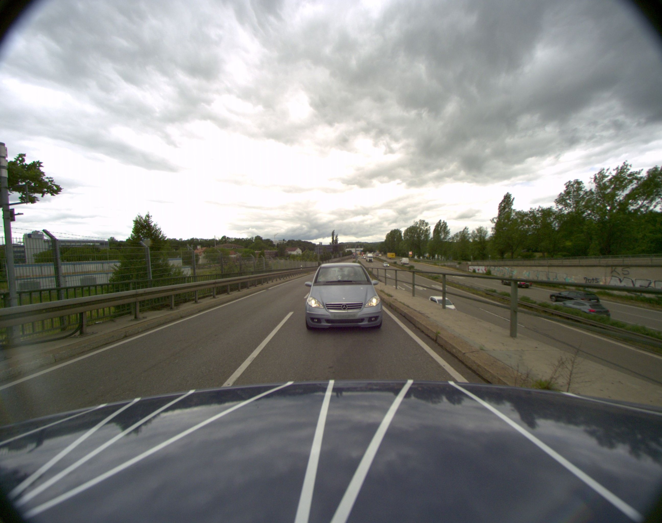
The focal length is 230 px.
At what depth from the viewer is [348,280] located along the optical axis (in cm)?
681

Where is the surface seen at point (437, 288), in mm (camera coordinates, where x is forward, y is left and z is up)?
(36738, -16607, -3907)

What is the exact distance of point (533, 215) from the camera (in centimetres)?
4859

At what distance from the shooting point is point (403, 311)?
702 cm

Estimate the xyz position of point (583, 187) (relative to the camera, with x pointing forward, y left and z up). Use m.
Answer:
(43.79, -47.24, 14.51)

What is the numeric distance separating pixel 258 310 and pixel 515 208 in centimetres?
7099

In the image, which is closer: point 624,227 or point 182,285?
point 182,285

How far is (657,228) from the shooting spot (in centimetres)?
3085

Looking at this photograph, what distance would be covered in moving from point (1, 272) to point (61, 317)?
1.13 metres

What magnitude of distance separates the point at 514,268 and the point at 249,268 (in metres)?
50.6

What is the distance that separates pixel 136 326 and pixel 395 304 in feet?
25.0

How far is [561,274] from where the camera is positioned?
3568 cm

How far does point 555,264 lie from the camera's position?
120 ft

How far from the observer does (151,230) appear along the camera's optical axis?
36.0 ft

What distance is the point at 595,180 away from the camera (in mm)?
43692

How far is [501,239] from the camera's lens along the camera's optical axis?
59206mm

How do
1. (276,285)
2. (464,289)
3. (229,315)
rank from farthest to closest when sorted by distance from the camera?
1. (464,289)
2. (276,285)
3. (229,315)

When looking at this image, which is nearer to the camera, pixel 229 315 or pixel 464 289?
pixel 229 315

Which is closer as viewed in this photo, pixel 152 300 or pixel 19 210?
pixel 19 210

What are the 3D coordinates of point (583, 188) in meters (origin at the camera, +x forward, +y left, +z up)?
(44.96, -48.50, 14.69)

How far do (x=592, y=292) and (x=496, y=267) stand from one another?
20046 millimetres

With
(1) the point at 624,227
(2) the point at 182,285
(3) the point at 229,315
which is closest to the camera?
(3) the point at 229,315

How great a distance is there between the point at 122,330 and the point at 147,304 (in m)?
0.83
